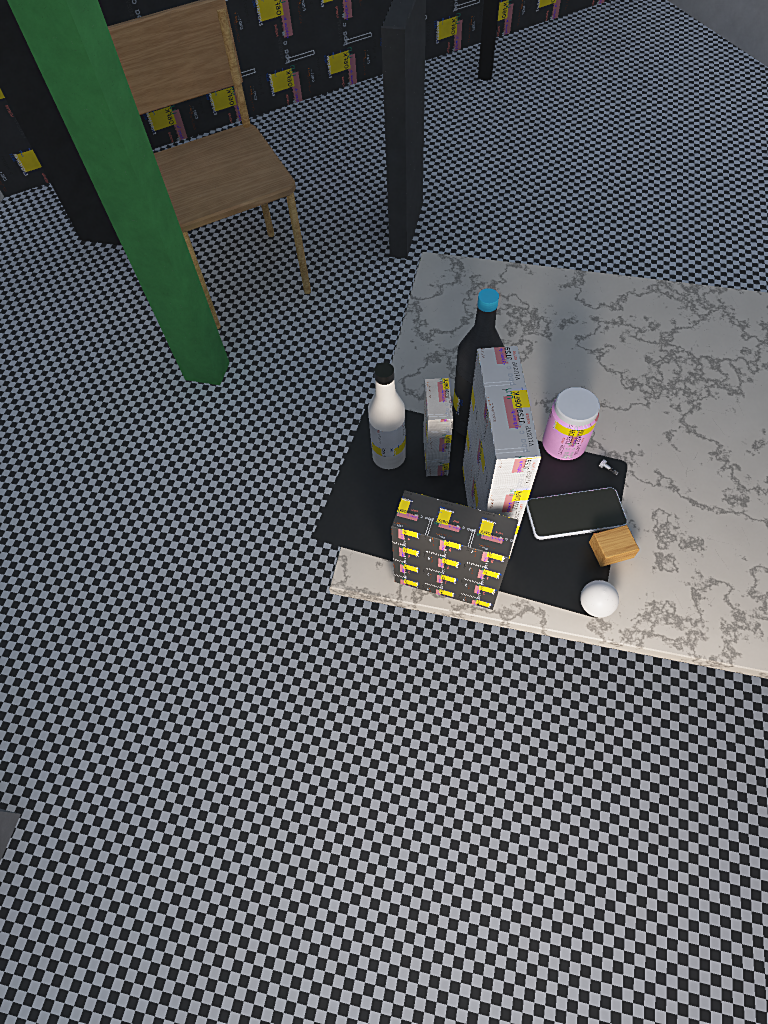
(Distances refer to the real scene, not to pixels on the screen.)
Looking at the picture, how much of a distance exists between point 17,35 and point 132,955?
265.0cm

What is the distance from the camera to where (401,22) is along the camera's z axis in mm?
1918

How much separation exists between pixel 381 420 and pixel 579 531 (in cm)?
37.6

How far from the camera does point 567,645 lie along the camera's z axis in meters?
1.851

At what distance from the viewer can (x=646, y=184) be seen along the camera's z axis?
9.165ft

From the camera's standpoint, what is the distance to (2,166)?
2821 millimetres

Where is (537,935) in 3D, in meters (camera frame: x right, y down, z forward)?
(0.359, 0.991, 1.526)

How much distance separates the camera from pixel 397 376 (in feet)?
4.162

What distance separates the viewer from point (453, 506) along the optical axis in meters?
0.898

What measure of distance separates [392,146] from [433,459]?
5.289 feet

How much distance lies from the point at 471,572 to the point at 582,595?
0.196m

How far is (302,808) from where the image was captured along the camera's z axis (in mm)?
1676

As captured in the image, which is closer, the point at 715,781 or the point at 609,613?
the point at 609,613

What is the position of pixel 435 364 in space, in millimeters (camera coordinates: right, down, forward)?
(101, -289, 1279)

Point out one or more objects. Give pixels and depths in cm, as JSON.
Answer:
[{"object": "phone", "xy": [575, 513], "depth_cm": 109.9}, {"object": "box", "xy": [451, 548], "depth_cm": 88.7}]

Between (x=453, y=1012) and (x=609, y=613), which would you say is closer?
(x=609, y=613)

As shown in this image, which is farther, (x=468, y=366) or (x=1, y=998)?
(x=1, y=998)

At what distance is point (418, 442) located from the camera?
1191mm
